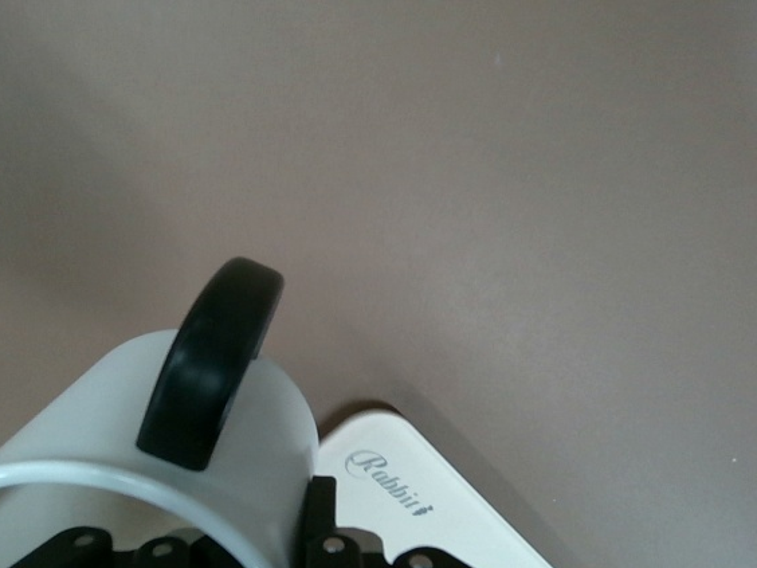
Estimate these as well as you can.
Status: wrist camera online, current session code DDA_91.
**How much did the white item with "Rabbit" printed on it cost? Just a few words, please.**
Can't tell from the photo.

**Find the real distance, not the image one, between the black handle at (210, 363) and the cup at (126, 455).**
Around 25 mm.

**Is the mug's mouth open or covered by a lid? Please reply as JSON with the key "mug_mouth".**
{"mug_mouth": "open"}

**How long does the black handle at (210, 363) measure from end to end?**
Around 49 mm.

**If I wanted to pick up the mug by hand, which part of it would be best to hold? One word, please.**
Handle

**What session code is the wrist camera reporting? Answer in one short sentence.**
The session code is DDA_91.

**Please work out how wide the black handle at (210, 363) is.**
Around 16 mm.

